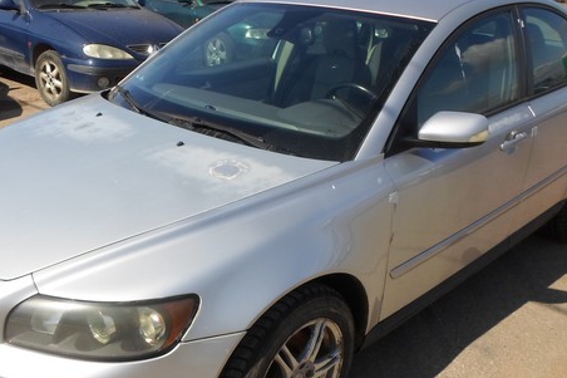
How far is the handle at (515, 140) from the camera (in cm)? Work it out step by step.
Edge pixels: (522, 131), (503, 151)
Physical size ≈ 11.4 cm
Size in the image = √((522 - 503)² + (151 - 131)²) = 28 px
Focal length ≈ 590 px
Depth = focal length × physical size / size in the image = 590 × 11.4 / 28 = 240.2 cm
